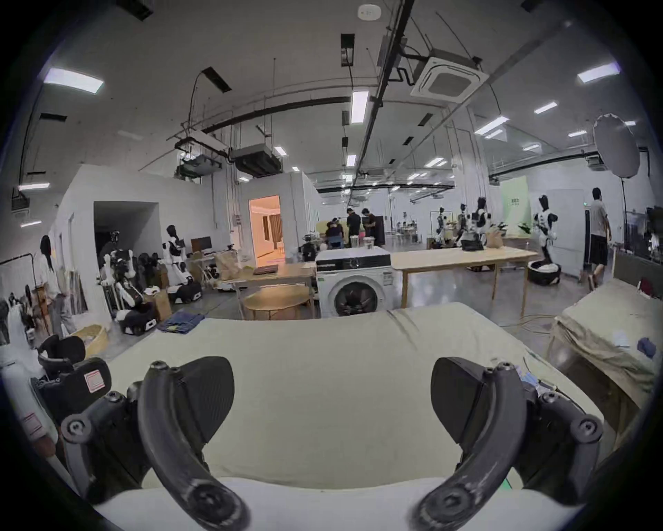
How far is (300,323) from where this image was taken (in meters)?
1.068

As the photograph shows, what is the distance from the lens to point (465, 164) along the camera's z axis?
4813 millimetres

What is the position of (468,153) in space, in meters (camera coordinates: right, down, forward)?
(4.463, -3.656, 4.678)

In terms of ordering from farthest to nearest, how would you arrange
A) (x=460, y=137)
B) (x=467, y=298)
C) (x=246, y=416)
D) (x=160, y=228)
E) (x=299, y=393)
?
(x=460, y=137) → (x=160, y=228) → (x=467, y=298) → (x=299, y=393) → (x=246, y=416)

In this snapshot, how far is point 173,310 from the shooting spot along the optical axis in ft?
9.009

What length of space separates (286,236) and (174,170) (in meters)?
4.295

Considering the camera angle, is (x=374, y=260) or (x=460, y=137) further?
(x=460, y=137)

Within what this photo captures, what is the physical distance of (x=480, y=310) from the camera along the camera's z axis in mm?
1939

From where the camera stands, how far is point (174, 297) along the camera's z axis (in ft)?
9.656

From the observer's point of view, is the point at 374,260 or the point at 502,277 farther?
the point at 502,277

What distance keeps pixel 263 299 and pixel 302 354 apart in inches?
51.72

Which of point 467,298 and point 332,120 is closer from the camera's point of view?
point 467,298

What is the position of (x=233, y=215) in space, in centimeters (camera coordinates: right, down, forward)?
(-321.3, -163.4, 580.2)

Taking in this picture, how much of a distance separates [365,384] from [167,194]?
19.502 feet

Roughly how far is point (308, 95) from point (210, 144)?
2495mm

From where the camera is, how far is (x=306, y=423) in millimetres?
420

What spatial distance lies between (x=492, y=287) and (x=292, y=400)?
340.3 centimetres

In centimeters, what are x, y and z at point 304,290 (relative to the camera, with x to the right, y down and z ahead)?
(-29.0, 27.1, 209.3)

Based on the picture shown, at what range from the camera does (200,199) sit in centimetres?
509.5

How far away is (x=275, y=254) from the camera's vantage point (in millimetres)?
7018

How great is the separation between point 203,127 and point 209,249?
3.438 m

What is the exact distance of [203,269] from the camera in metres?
3.956

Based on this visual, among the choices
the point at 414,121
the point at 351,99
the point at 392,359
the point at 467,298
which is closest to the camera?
the point at 392,359
